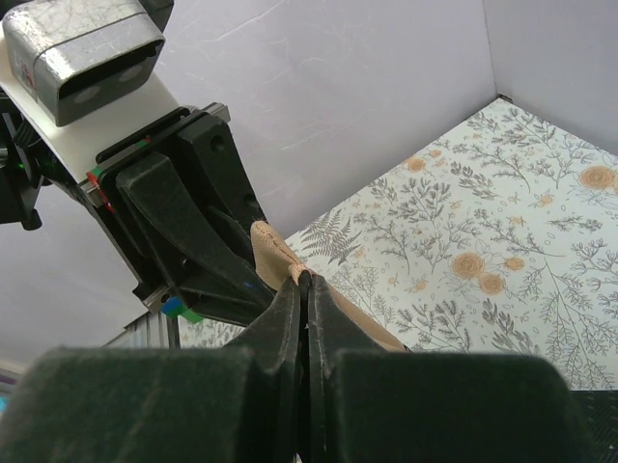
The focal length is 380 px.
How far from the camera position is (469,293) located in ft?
1.564

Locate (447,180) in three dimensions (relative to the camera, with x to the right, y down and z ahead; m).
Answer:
(0.220, -0.087, 0.601)

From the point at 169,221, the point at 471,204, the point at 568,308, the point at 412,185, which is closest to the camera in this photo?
the point at 169,221

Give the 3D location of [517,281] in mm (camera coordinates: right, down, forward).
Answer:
(253, 55, 458)

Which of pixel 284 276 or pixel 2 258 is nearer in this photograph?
pixel 284 276

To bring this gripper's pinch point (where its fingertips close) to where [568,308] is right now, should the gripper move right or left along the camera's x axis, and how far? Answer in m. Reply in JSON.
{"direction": "right", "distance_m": 0.288}

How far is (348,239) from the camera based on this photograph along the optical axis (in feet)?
2.055

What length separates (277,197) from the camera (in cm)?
66.8

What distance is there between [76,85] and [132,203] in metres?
0.049

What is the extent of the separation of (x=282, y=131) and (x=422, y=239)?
27.1 cm

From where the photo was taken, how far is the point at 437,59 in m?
0.600

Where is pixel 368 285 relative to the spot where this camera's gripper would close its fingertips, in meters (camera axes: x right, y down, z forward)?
(0.088, 0.053, 0.406)

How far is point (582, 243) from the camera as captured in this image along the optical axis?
448 mm

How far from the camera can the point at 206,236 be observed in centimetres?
17.4

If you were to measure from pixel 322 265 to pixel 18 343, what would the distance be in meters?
0.579

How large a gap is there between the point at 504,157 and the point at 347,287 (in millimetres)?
312

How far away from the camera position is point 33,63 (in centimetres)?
11.5

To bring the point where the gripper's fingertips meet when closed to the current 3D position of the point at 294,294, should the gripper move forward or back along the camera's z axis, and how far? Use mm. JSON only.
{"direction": "back", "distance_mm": 29}

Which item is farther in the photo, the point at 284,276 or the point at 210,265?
the point at 210,265

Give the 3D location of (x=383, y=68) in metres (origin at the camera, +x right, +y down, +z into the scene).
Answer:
(0.115, -0.257, 0.582)

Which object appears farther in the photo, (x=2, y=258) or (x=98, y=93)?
(x=2, y=258)

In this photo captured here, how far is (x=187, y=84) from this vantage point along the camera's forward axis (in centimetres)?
51.0

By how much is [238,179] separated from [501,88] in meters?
0.644

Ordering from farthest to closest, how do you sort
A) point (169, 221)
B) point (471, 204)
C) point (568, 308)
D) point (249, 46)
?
point (471, 204) > point (249, 46) > point (568, 308) > point (169, 221)

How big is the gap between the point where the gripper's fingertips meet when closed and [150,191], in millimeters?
73

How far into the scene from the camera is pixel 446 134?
2.182ft

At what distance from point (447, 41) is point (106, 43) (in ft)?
1.958
